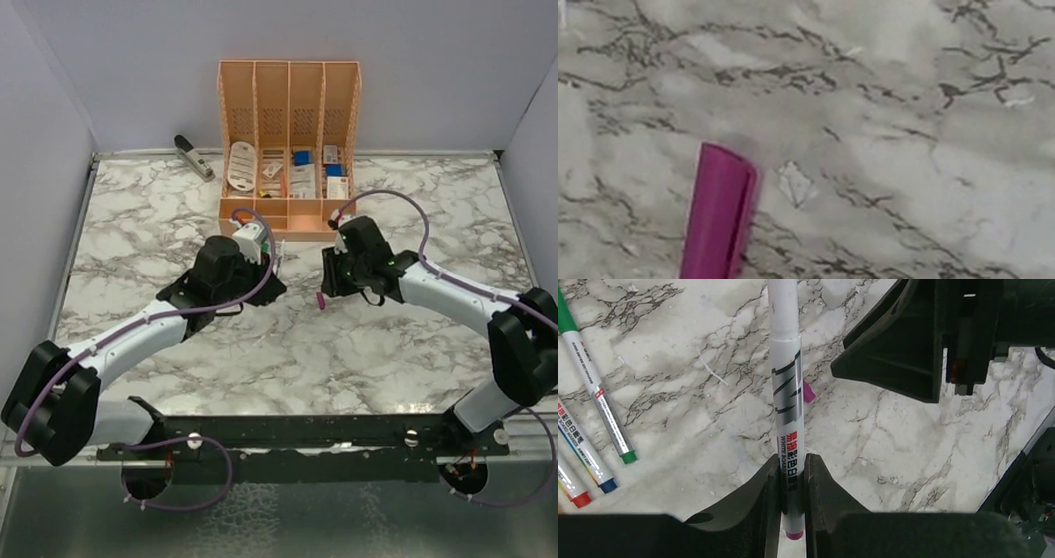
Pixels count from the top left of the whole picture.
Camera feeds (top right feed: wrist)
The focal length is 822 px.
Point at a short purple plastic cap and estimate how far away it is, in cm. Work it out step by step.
Position in the image: (719, 225)
Endpoints: (686, 224), (748, 235)
Apparent size = √((748 − 686)² + (235 − 224)²) = 63 px
Physical size ≈ 1.6 cm
Distance = focal length × physical size / apparent size = 822 × 1.6 / 63 = 20.9 cm
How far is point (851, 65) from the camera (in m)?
0.20
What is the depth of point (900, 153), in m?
0.20
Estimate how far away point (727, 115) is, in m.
0.20
